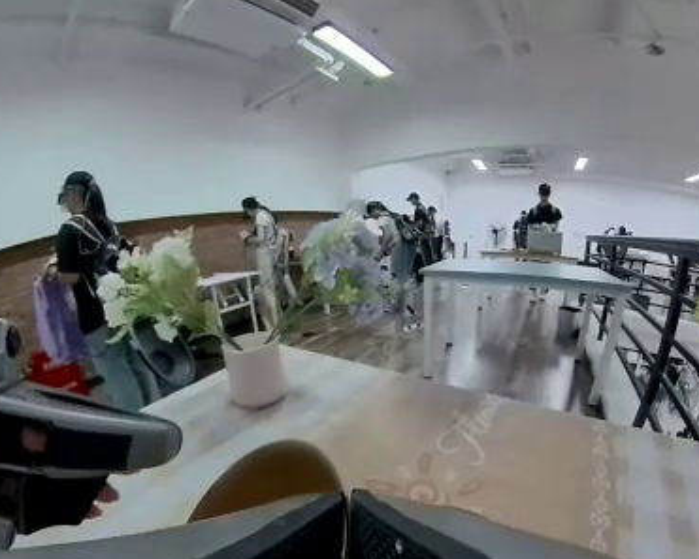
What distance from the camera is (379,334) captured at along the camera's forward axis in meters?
2.611

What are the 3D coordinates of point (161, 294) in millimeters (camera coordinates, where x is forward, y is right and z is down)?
(348, -256, 10)

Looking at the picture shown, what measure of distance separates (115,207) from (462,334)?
305.6cm

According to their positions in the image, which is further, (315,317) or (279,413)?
(315,317)

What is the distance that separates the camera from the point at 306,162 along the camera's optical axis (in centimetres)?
330.7

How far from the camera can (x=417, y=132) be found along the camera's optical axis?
10.852ft

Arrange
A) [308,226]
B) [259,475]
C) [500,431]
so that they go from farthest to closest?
[308,226]
[500,431]
[259,475]

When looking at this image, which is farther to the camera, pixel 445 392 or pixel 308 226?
pixel 308 226

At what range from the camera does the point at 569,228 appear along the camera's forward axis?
3.640 meters

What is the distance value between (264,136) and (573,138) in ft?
10.113

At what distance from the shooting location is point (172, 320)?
1.242 feet

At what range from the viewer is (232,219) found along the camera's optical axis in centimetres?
267.4

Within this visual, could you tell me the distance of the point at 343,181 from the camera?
3786 mm

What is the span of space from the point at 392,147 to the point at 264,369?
367.1 cm

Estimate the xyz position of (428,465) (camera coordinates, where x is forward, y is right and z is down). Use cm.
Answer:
(23.1, 8.0, 17.8)

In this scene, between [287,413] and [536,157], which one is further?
[536,157]

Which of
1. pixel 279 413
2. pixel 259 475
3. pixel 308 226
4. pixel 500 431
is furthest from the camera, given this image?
pixel 308 226

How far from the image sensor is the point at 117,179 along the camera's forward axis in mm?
1868

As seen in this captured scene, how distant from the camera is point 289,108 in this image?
3067 mm

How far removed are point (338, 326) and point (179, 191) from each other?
1952 mm

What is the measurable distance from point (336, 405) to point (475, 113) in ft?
11.568

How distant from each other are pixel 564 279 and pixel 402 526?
5.003ft

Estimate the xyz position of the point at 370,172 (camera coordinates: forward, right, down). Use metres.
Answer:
(4.077, 0.290, -1.529)
